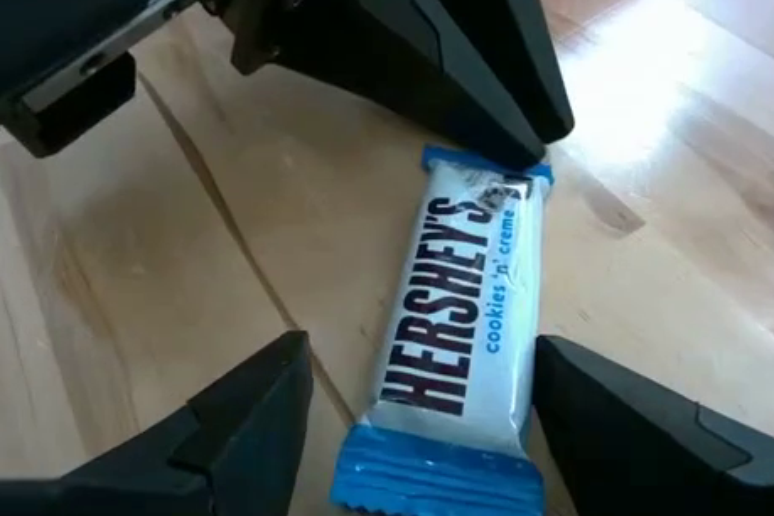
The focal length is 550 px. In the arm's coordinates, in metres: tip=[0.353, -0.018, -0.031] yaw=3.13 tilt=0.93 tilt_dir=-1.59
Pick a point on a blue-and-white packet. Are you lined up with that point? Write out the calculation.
Blue-and-white packet: pixel (434, 467)
Going straight down, the gripper lands at: (438, 365)
Offset right in the image ≈ -0.003 m
Offset up in the image ≈ -0.021 m
Image right, in the arm's axes = (cos(yaw), sin(yaw)) = (cos(3.13), sin(3.13)) = (-1.000, 0.012)
Image up, in the arm's axes = (-sin(yaw), cos(yaw)) = (-0.012, -1.000)
Move = offset right × image right + offset up × image up = -0.003 × (-1.000, 0.012) + (-0.021) × (-0.012, -1.000) = (0.003, 0.021) m
New position = tip + move = (0.353, -0.018) + (0.003, 0.021) = (0.356, 0.003) m
Distance to move = √(0.003² + 0.021²) = 0.021 m
Lined up (within 0.02 m)? 0.021 ≥ 0.02, so no
